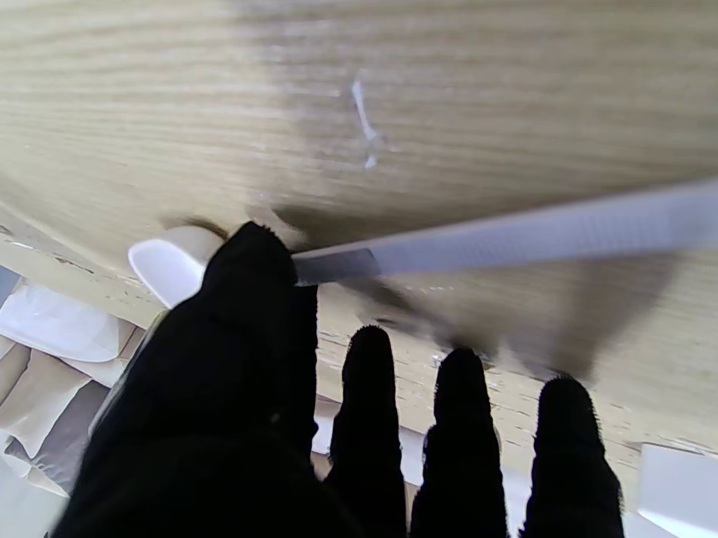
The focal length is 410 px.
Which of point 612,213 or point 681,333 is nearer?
point 612,213

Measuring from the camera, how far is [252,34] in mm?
65

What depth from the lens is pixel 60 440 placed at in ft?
2.746

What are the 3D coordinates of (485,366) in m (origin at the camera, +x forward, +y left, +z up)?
(0.169, -0.053, -0.041)

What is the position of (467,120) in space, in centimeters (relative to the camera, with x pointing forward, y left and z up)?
(6.3, -1.7, 2.3)

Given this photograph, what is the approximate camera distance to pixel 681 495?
0.158 metres

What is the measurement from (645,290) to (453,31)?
2.60 inches

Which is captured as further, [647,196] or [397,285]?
[397,285]

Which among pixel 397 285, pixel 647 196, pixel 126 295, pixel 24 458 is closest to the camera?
pixel 647 196

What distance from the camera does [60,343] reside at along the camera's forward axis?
0.964 metres

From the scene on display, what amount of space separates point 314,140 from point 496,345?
10.0cm

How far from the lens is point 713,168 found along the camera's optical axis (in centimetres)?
5.3

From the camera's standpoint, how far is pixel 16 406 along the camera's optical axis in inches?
36.10

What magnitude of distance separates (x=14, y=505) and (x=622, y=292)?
113.1 centimetres

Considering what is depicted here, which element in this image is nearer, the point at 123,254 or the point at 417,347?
the point at 417,347

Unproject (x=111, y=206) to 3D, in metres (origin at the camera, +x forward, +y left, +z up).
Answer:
(0.176, 0.105, 0.026)

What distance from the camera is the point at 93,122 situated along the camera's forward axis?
0.370 ft

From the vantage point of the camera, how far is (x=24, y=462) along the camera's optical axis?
2.756ft

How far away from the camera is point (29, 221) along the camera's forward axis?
0.286 metres

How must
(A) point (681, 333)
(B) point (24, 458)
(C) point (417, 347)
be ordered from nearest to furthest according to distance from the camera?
(A) point (681, 333) < (C) point (417, 347) < (B) point (24, 458)

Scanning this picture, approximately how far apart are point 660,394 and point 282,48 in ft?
0.479

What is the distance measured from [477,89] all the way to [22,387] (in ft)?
3.988
